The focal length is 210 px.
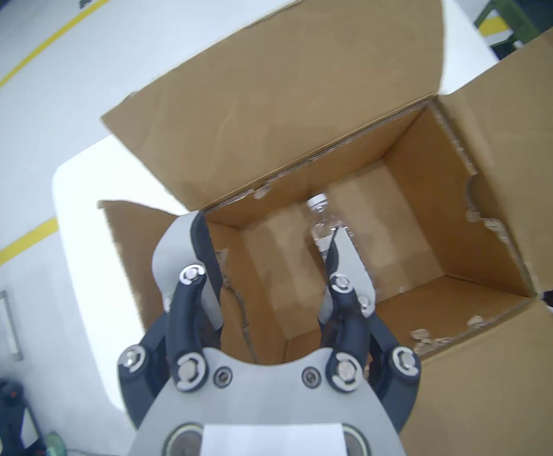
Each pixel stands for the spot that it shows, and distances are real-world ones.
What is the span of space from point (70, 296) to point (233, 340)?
4.886 feet

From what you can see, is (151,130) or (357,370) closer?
(357,370)

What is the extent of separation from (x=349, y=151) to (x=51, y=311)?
1.769 meters

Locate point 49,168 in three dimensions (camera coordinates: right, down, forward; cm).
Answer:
(-143.1, -37.5, 117.9)

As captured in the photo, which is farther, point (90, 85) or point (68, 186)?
point (90, 85)

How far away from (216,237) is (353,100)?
213mm

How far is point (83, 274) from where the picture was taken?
428 mm

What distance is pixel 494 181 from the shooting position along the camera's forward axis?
7.87 inches

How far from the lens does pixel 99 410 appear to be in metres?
1.017

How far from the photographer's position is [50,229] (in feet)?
3.752

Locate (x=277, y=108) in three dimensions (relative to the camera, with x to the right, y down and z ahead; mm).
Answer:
(1, -107, 186)

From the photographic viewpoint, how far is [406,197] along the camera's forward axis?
351mm

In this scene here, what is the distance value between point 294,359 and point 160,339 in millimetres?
267

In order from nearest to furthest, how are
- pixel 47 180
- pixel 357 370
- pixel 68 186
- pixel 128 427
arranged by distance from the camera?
pixel 357 370 → pixel 68 186 → pixel 128 427 → pixel 47 180

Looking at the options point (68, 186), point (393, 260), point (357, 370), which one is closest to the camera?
point (357, 370)

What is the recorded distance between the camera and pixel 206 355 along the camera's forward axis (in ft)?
0.207

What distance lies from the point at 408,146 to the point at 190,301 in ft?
1.080

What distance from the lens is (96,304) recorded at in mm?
420

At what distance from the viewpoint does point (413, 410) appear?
17.3 cm

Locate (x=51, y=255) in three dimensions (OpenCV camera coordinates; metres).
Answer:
(-1.356, 0.166, 1.129)

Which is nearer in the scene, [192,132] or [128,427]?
[192,132]

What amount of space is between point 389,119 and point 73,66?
2035 millimetres

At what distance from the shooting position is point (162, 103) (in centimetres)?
16.0
